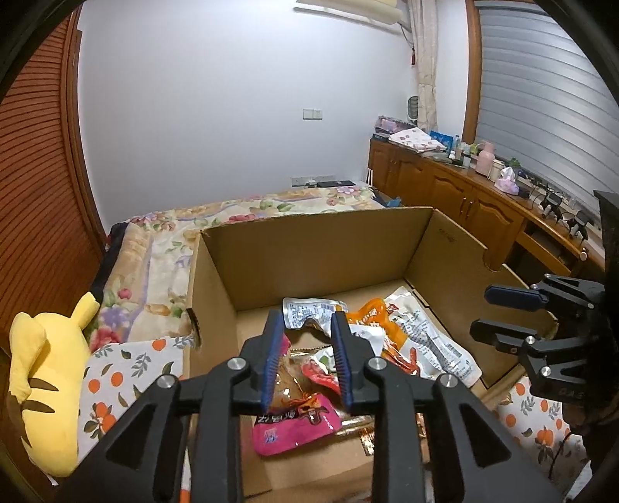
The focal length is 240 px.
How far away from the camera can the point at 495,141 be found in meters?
1.194

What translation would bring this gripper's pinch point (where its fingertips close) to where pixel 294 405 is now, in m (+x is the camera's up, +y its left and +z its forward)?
(-0.093, 0.011, 0.046)

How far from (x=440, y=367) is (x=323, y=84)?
2042mm

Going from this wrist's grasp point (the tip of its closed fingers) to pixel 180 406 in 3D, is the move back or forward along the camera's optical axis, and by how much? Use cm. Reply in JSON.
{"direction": "back", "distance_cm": 7.1}

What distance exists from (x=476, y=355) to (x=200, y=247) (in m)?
0.337

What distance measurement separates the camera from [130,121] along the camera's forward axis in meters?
1.188

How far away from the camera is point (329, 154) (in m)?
1.982

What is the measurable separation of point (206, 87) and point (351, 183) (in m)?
1.556

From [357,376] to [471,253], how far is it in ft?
0.827

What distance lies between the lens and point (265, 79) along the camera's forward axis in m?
1.410

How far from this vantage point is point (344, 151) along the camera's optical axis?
1999 millimetres

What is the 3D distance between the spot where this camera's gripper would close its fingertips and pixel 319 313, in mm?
154

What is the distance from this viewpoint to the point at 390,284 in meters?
0.350

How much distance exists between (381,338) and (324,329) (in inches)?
2.61

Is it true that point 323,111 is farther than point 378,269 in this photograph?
Yes

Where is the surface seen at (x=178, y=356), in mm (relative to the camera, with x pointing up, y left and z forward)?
(-117, 153, 233)

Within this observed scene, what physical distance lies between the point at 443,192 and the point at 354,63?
133.1 centimetres

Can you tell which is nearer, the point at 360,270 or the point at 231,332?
the point at 231,332

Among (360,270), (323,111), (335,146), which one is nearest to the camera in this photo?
(360,270)

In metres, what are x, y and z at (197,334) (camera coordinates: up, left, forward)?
(-0.054, 0.076, 0.146)

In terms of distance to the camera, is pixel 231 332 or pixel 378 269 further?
pixel 378 269

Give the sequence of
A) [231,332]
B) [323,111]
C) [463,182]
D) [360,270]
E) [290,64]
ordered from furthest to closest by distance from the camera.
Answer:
1. [323,111]
2. [290,64]
3. [463,182]
4. [360,270]
5. [231,332]

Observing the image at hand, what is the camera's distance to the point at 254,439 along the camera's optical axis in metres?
0.157

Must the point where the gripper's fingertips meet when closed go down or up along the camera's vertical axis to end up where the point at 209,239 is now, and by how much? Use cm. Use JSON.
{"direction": "up", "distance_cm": 5.3}

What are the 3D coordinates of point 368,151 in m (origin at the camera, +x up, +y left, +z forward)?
(1.012, -0.575, 2.072)

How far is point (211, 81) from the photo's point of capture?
1.278 metres

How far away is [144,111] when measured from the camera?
1.198 meters
